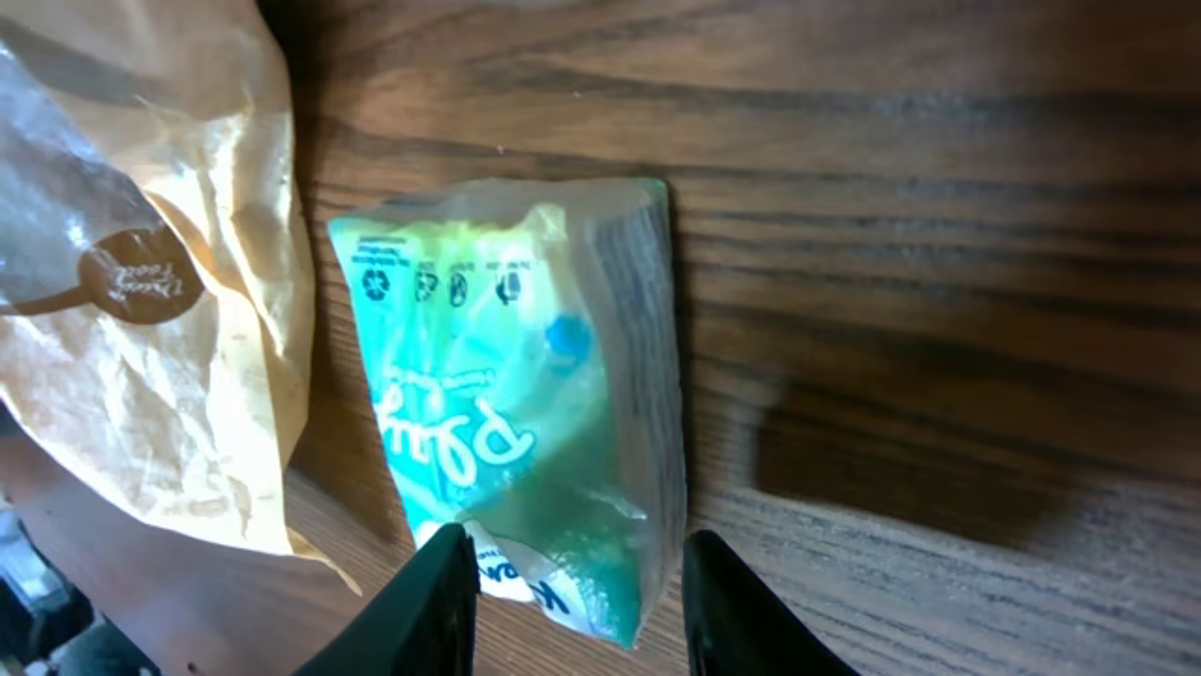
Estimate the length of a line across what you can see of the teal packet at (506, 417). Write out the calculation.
Real size ~ 4.9 cm
Edges: (380, 426), (680, 405)
Apparent size = sqrt((680 - 380)**2 + (426 - 405)**2) = 301 px
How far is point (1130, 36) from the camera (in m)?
0.061
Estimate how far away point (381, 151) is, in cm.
12.7
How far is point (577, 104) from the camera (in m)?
0.098
